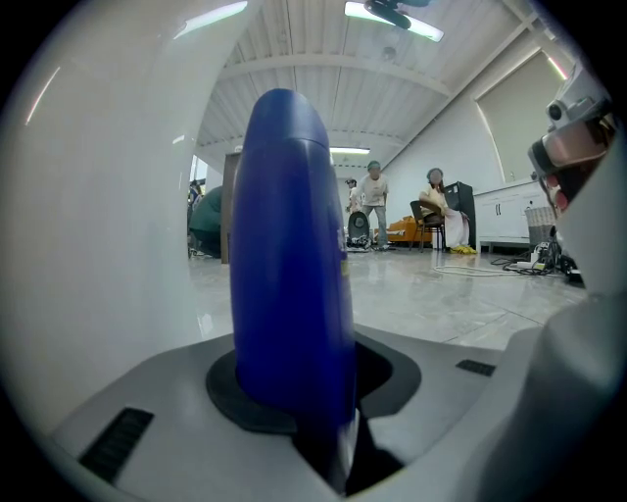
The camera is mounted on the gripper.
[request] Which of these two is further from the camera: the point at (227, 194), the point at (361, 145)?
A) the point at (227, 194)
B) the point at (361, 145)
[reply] B
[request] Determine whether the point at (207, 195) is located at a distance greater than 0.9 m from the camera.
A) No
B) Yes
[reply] B
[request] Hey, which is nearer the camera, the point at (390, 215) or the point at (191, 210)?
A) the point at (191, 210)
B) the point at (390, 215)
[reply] A
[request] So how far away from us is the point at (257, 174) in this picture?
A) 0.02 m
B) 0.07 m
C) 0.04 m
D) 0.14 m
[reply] B
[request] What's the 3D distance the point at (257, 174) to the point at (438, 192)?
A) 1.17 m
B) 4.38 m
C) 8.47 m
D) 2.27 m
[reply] D
